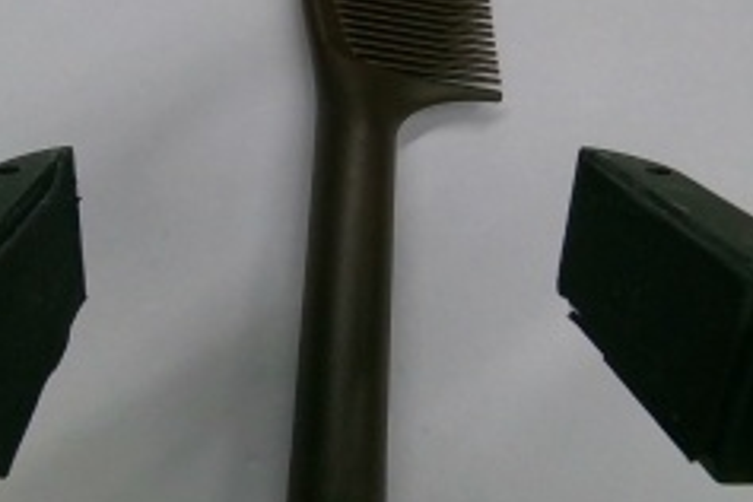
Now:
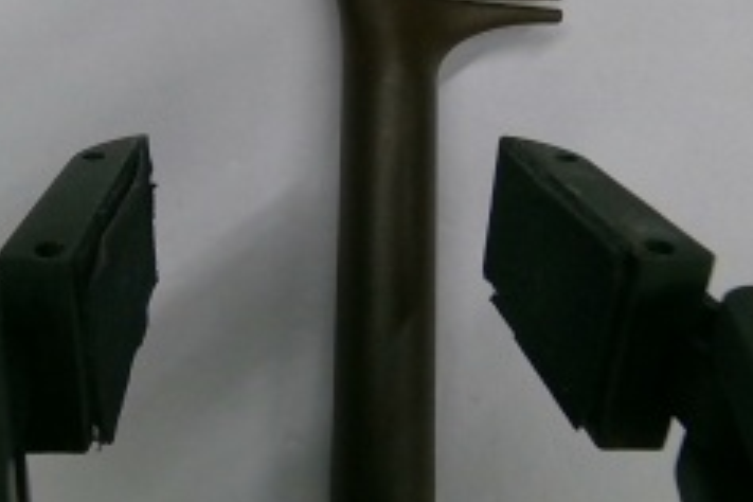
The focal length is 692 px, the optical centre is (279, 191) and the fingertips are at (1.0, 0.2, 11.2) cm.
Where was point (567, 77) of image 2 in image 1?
[506, 151]
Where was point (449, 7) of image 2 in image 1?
[409, 81]
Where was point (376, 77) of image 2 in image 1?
[346, 130]
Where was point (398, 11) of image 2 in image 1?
[366, 79]
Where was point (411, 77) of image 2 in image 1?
[375, 133]
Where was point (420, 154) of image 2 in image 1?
[379, 198]
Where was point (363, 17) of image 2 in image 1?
[336, 81]
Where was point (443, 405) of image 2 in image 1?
[395, 433]
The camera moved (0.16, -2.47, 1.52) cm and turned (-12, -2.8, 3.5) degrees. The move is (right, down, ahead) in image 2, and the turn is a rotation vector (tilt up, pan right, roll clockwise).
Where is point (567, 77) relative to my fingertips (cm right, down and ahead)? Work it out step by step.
Match in image 1: (506, 151)
Lens distortion: small
With the camera's turn undone = (506, 151) rotated by (12, 2.8, -3.5) degrees = (546, -16)
Parallax in y = -16 - 77 = -93 px
Pixels from centre = -16 - 191 = -207 px
Depth = (focal length × move down - pixels from centre × move ahead) / parallax = (692 × (-2.47) - (-207) × 1.52) / (-93) = (-1709.24 - (-314.64)) / (-93) = -1394.6 / (-93) = 15.0 cm
Right of the camera = (x - centre x) × depth / focal length = (567 - 279) × 15.0 / 692 = 6.2 cm
Down from the camera = (y - centre y) × depth / focal length = (77 - 191) × 15.0 / 692 = -2.5 cm
Offset = (right, down, depth) - fingertips = (6.2, -2.5, 15.0) - (1.0, 0.2, 11.2) = (5.2, -2.7, 3.8) cm
Would closing now pinch that exact spot? no
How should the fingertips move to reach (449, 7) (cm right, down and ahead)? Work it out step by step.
Match in image 1: (409, 81)
Lens distortion: small
With the camera's turn undone = (409, 81) rotated by (12, 2.8, -3.5) degrees = (441, -87)
Parallax in y = -87 - 7 = -94 px
Pixels from centre = -87 - 191 = -278 px
Depth = (focal length × move down - pixels from centre × move ahead) / parallax = (692 × (-2.47) - (-278) × 1.52) / (-94) = (-1709.24 - (-422.56)) / (-94) = -1286.68 / (-94) = 13.7 cm
Right of the camera = (x - centre x) × depth / focal length = (449 - 279) × 13.7 / 692 = 3.4 cm
Down from the camera = (y - centre y) × depth / focal length = (7 - 191) × 13.7 / 692 = -3.6 cm
Offset = (right, down, depth) - fingertips = (3.4, -3.6, 13.7) - (1.0, 0.2, 11.2) = (2.4, -3.8, 2.5) cm
Would closing now pinch that exact spot? no
